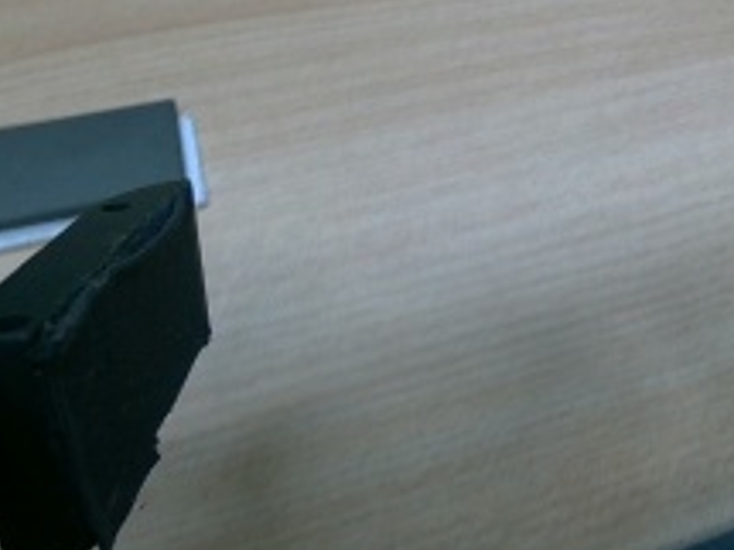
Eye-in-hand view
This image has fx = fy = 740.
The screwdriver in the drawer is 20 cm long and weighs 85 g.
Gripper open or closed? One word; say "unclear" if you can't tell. Unclear
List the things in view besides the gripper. Wood-grain surface, flat dark grey and white object, bluish corner
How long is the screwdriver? 20 cm
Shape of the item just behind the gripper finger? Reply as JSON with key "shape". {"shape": "rectangular"}
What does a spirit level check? Whether a surface is level or plumb
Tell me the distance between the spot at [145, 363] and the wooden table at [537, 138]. roughly 8.8 centimeters
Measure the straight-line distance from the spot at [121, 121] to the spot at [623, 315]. roughly 9.6 centimeters
